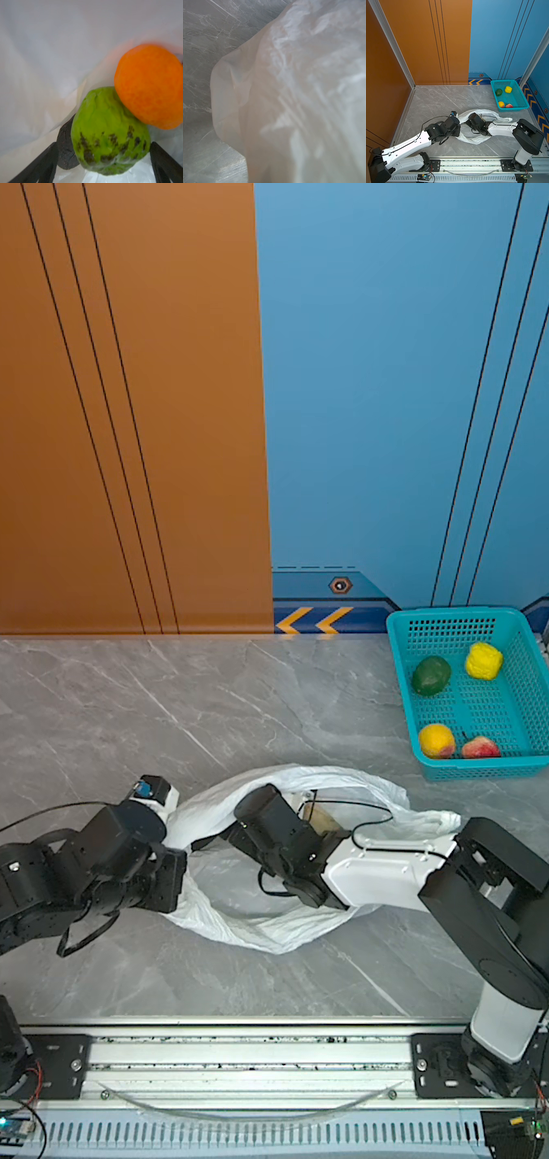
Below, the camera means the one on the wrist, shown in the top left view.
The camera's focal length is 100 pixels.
Question: How far do the arm's fingertips sit from the near-black fruit near (65, 150)? [centimeters]
Answer: 7.1cm

Question: The bright green fruit near (108, 126) — how much sideways and how much up or down to line up? [centimeters]
Answer: 0.2cm right, then 3.9cm up

